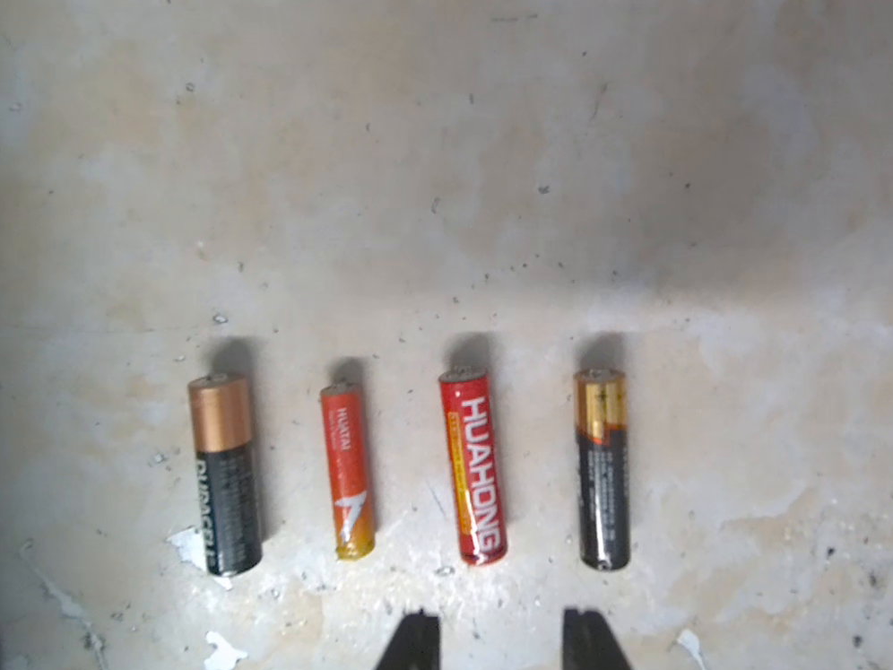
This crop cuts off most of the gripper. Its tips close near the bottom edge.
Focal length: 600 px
What's the camera depth reading for the red battery seen at <472, 468>? Report lengths in cm.
Answer: ~15.4 centimeters
